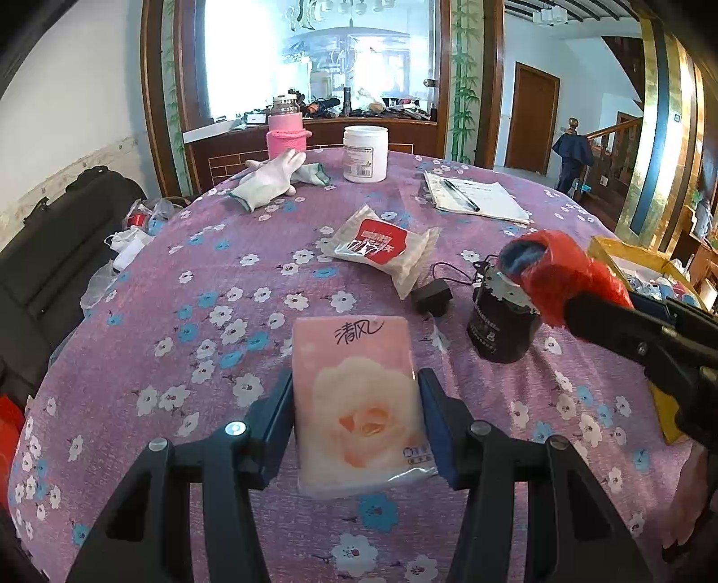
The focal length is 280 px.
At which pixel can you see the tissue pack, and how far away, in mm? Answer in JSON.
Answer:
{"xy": [359, 398], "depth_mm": 101}

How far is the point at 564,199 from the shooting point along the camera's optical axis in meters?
0.53

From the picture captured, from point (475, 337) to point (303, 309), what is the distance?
0.472ft

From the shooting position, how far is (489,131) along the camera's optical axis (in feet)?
3.30

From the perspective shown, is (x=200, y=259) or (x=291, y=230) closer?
(x=200, y=259)

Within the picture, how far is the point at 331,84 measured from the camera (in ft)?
3.28

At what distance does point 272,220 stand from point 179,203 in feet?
3.38

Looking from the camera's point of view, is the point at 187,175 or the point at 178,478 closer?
the point at 178,478

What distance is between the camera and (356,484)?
84 millimetres

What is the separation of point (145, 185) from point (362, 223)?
5.460 ft

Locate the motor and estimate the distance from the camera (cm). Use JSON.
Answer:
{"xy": [498, 323], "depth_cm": 17.4}

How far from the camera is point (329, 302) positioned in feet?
0.79

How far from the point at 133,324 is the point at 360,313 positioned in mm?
233

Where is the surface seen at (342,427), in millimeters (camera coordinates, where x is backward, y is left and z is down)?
(-95, 6, 46)

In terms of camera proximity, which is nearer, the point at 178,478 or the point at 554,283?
the point at 178,478

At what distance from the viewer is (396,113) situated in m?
1.00

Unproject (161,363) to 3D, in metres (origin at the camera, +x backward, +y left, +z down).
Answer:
(-0.183, 0.164, 0.050)

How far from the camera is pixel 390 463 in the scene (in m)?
0.09

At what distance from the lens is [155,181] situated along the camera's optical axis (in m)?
1.20
